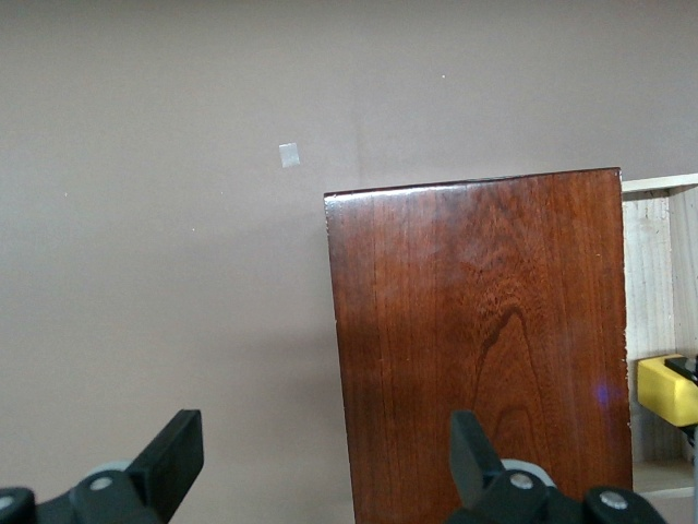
closer: the spot at pixel x=242, y=245 or the box seen at x=479, y=340 ... The box seen at x=479, y=340.
the block seen at x=668, y=390 to the spot at pixel x=32, y=432 straight line ... 803 mm.
deeper of the spot at pixel x=645, y=56 and the block seen at x=668, y=390 ... The spot at pixel x=645, y=56.
the spot at pixel x=604, y=258 distance from viewpoint ... 365 mm.
3D dist the spot at pixel x=645, y=56 to the box seen at x=479, y=340 ... 469 mm.
estimated depth of the spot at pixel x=172, y=312 ... 584 mm.
